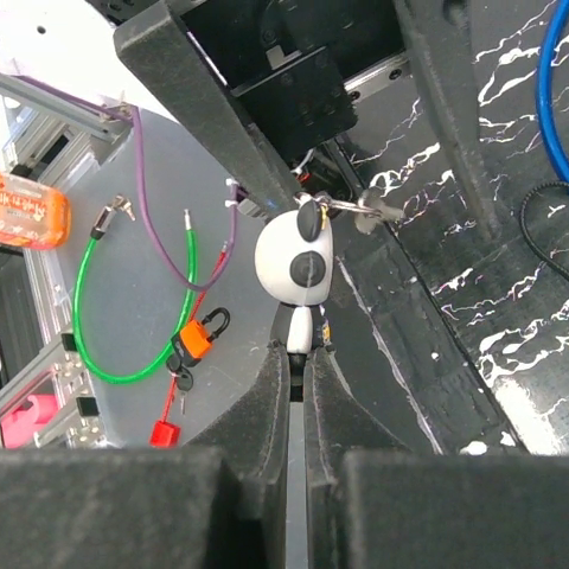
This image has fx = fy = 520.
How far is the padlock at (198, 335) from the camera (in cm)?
69.1
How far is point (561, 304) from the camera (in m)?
0.435
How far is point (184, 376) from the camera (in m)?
0.657
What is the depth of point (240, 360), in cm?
61.6
